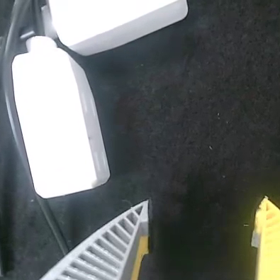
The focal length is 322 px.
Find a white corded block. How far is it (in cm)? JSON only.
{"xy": [57, 135], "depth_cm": 10.9}
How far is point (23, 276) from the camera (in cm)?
13.9
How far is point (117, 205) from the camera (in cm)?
13.9
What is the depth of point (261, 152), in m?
0.139
